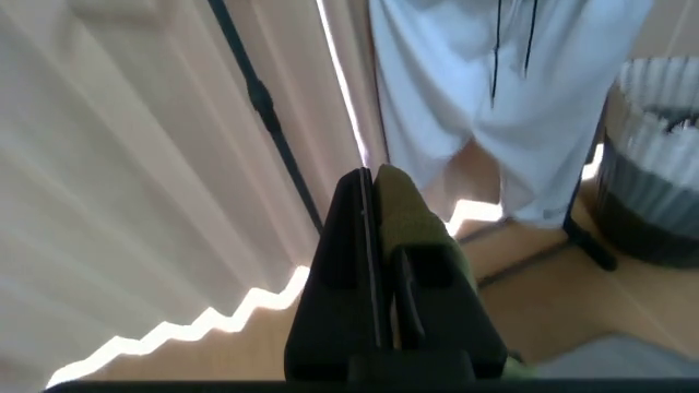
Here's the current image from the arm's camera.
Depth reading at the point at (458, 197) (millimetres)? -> 1314
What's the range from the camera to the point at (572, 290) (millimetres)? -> 1081
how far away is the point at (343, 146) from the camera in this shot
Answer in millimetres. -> 973
